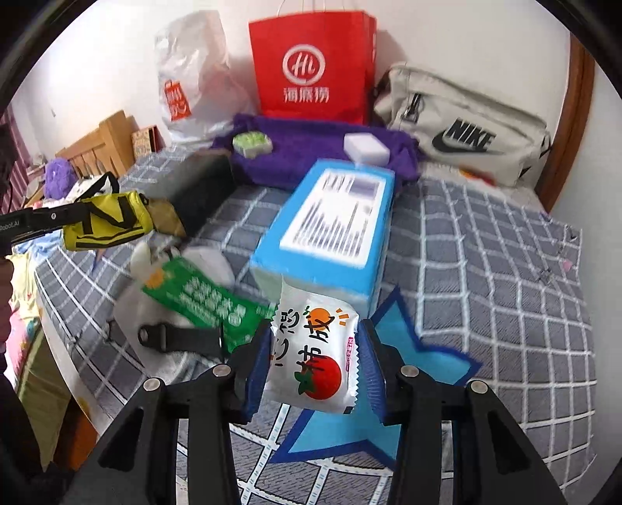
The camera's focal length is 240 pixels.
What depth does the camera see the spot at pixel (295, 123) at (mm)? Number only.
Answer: 423
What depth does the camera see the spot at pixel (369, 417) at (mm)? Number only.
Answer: 140
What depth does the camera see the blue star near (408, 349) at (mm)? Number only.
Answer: 171
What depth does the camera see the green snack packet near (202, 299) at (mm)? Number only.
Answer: 179
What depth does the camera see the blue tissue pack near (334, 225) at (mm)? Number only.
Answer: 182
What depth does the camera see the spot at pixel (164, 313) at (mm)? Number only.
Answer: 172
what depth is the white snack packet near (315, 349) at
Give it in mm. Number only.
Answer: 107
